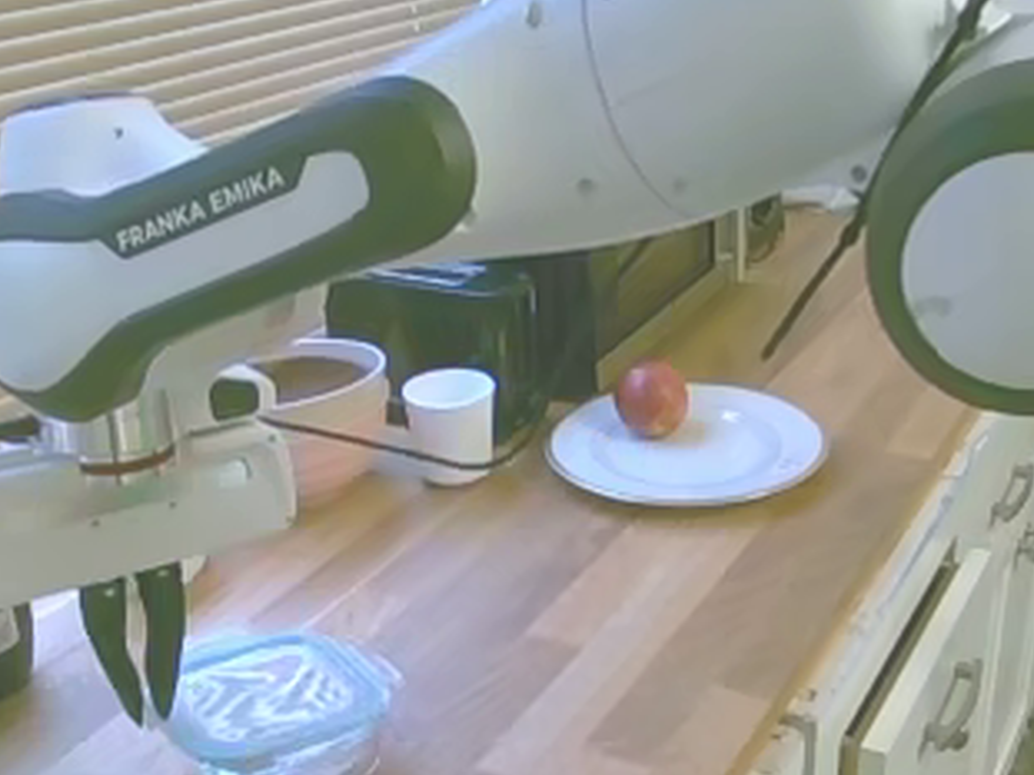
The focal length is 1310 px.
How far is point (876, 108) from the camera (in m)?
0.439
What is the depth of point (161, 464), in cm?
71.6
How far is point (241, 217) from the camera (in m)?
0.493
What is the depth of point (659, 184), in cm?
47.3
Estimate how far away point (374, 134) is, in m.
0.465
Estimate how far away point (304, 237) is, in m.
0.486
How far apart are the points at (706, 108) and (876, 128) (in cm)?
6.0
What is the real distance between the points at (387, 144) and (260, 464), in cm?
33.3
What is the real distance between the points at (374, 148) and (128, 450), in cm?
28.7
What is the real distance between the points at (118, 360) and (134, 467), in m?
0.176
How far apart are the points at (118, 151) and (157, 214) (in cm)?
14.9
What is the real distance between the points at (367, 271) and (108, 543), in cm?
29.9
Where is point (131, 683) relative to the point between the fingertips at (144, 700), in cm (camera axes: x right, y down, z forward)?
-0.2, -1.3, -2.1
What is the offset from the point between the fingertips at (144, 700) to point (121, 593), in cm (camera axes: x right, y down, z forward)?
-0.2, -6.7, -4.1
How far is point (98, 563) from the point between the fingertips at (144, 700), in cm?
10.6
